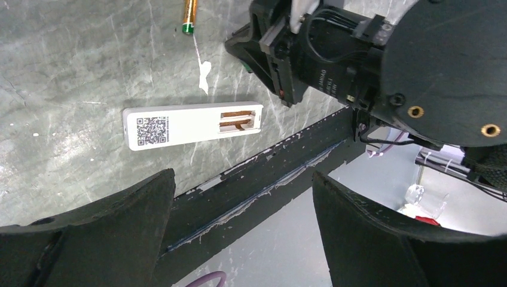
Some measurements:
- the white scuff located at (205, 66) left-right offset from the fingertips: left by 4.4 centimetres
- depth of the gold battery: 23.2 centimetres
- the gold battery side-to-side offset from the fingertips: left by 5.1 centimetres
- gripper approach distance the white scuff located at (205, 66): 14.9 centimetres
